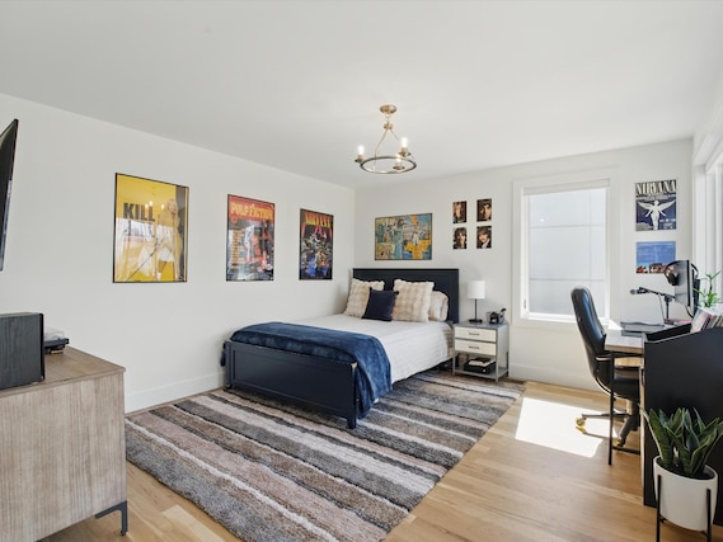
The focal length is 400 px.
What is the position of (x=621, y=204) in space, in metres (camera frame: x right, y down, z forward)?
(2.52, -0.64, 3.72)

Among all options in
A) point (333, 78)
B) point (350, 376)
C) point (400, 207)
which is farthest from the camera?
point (400, 207)

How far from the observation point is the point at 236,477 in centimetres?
233

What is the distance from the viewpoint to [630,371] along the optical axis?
2737mm

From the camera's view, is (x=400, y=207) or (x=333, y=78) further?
(x=400, y=207)

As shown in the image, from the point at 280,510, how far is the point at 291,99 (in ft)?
8.23

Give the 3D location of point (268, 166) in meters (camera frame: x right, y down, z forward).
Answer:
(-1.04, -1.17, 4.51)

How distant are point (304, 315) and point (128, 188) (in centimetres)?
232

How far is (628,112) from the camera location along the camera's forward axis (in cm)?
286

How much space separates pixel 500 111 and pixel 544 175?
1.61m

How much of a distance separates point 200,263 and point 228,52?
85.9 inches

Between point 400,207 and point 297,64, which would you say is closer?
point 297,64

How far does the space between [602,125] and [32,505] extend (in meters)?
4.15

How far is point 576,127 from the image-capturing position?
125 inches

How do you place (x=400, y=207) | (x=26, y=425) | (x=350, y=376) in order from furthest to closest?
1. (x=400, y=207)
2. (x=350, y=376)
3. (x=26, y=425)

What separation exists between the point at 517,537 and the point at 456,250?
11.1 ft

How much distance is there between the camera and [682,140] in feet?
11.2

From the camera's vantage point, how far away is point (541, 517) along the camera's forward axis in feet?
6.33

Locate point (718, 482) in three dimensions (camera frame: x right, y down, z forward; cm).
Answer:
(168, 100, 180)

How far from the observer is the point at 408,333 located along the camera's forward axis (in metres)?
3.89

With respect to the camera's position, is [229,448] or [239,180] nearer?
[229,448]

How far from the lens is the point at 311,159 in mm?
4193

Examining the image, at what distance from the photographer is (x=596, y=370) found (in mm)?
2757
